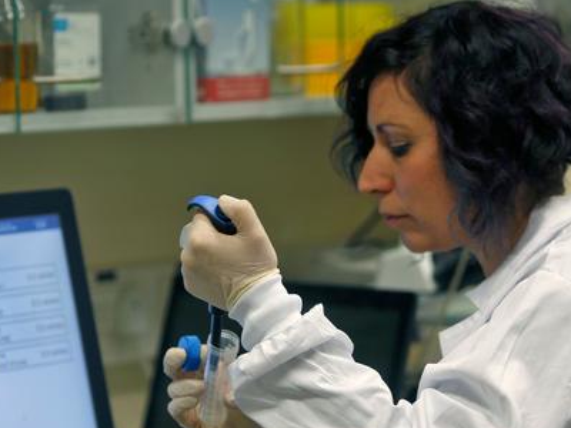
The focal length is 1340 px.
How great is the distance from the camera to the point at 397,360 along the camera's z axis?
73.6 inches

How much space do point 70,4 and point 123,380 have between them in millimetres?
688

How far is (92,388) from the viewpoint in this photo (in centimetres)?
168

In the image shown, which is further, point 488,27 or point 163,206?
point 163,206

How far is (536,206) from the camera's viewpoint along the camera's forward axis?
1.56 m

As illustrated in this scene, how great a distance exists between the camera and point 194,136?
2200mm

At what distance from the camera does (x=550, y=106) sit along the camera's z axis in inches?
59.3

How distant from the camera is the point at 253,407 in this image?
1.39 metres

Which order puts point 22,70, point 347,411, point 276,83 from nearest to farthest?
point 347,411 < point 22,70 < point 276,83

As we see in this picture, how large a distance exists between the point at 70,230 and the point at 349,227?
2.80 ft

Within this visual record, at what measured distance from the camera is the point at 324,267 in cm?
222

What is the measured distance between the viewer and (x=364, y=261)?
2.19 metres

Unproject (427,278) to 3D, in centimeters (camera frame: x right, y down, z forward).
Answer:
(23, 10, 214)

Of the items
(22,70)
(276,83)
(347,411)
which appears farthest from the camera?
(276,83)

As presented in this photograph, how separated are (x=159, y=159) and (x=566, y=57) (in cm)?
81

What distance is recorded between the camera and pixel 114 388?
215cm

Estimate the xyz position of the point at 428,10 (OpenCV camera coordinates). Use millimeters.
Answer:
(174, -246, 1633)

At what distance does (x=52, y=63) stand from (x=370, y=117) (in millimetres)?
417

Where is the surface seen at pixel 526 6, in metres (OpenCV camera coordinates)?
(0.29, -0.25, 1.63)

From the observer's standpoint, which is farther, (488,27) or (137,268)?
(137,268)

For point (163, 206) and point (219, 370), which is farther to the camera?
point (163, 206)

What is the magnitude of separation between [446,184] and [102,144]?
745mm

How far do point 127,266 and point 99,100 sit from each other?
0.45 metres
